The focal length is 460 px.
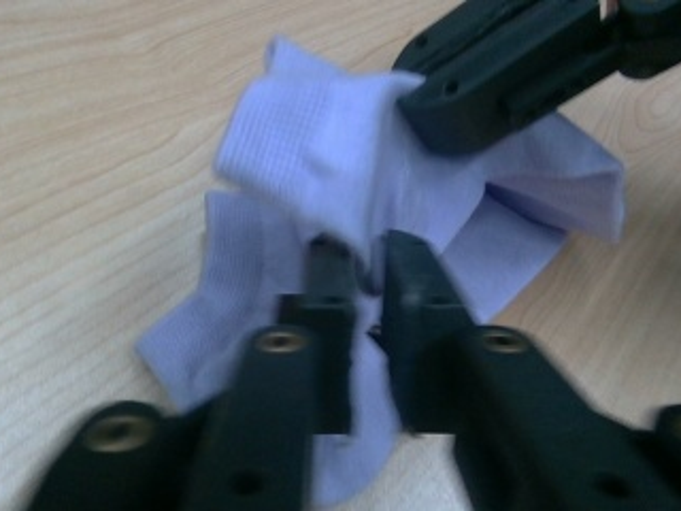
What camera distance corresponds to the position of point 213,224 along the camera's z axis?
0.492 feet

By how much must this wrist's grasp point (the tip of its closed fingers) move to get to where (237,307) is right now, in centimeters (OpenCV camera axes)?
(-3.5, 0.8, 2.1)

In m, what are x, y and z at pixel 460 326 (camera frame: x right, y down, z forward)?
(0.019, 0.011, 0.075)

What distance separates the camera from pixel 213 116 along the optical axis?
189mm

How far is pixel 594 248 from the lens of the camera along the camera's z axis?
0.20 m

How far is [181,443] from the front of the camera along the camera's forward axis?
2.38 inches

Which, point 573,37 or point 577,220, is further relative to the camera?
point 577,220

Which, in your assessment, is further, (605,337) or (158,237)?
(605,337)

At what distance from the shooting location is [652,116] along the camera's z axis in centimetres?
27.6

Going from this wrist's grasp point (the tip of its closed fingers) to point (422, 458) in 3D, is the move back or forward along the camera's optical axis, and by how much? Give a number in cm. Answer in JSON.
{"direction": "forward", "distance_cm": 1.8}

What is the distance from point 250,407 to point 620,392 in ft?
0.51

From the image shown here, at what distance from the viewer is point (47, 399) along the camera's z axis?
117 mm

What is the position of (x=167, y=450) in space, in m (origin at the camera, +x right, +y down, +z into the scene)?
(-0.022, 0.025, 0.057)

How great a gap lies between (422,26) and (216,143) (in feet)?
0.52

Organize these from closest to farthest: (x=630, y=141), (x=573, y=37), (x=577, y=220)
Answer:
(x=573, y=37) < (x=577, y=220) < (x=630, y=141)

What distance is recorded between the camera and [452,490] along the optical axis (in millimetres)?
130

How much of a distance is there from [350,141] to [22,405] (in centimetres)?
10.9

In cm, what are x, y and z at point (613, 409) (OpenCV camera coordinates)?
(9.2, 5.2, 15.9)

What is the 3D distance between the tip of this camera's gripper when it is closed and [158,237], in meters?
0.08

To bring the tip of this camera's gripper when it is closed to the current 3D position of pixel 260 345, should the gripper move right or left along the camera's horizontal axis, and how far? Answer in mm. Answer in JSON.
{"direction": "left", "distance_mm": 17}

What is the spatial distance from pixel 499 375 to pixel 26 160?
16.7cm

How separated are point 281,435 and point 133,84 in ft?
0.59

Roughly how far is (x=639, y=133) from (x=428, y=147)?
0.22 meters

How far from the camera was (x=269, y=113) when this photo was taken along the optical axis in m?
0.07

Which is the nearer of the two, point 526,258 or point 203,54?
point 526,258

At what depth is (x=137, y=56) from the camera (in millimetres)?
197

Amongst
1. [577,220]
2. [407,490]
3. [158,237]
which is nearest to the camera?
[407,490]
